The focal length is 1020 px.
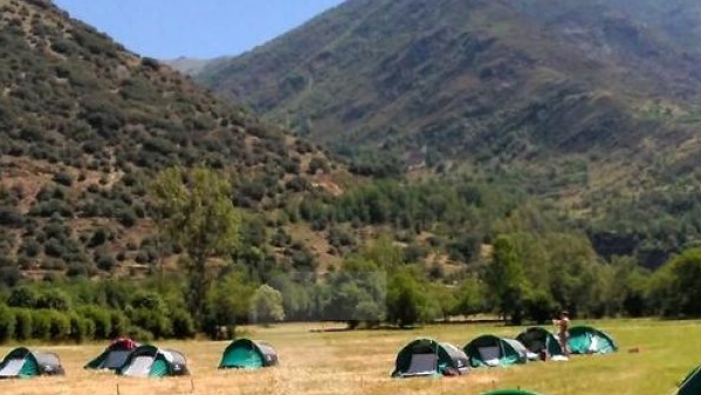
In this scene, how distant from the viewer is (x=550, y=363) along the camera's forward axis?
38977 mm

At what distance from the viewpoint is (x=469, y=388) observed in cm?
3054

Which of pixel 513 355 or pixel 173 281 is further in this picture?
pixel 173 281

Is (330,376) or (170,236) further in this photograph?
(170,236)

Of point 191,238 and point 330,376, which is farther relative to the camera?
point 191,238

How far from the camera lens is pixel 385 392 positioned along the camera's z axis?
31163mm

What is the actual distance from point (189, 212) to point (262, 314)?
8.97 metres

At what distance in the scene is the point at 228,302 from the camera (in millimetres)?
67805

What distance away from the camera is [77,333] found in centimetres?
6086

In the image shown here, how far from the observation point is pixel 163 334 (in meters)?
63.5

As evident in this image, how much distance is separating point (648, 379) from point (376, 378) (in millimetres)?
9897

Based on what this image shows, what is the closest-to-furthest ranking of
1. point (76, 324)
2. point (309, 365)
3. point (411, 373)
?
point (411, 373) < point (309, 365) < point (76, 324)

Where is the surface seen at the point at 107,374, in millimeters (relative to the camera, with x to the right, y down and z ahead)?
(-9556, 6936, 39372)

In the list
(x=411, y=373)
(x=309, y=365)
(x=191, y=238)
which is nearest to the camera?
(x=411, y=373)

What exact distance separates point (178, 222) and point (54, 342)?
14.9 metres

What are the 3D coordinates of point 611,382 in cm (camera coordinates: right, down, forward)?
(762, 542, 2985)

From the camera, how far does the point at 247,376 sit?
38190 millimetres

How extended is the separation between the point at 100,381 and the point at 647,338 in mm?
30377

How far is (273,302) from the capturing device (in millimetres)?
74314

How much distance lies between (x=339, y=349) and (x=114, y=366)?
14.9 m

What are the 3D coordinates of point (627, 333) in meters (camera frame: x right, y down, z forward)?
(16.32, 8.03, 60.39)

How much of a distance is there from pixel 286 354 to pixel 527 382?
17550mm

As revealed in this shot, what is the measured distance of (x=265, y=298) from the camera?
7351cm
